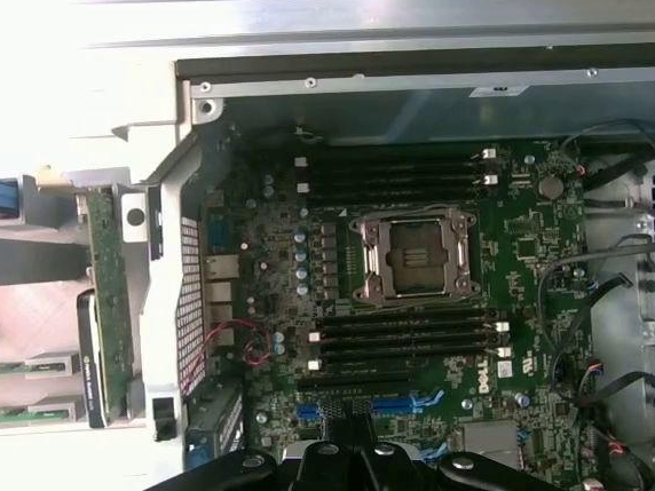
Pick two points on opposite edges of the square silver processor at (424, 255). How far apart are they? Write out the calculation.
Real size ≈ 8.3 cm
Edge pixels: (365, 259), (467, 253)
Apparent size = √((467 − 365)² + (259 − 253)²) = 102 px
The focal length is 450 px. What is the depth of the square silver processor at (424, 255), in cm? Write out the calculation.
Depth = focal length × real size / apparent size = 450 × 8.3 / 102 = 36.6 cm
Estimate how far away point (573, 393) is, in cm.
36.0
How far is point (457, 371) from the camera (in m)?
0.363
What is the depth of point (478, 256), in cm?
36.5
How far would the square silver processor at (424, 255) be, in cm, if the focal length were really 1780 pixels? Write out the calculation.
Depth = focal length × real size / apparent size = 1780 × 8.3 / 102 = 144.8 cm
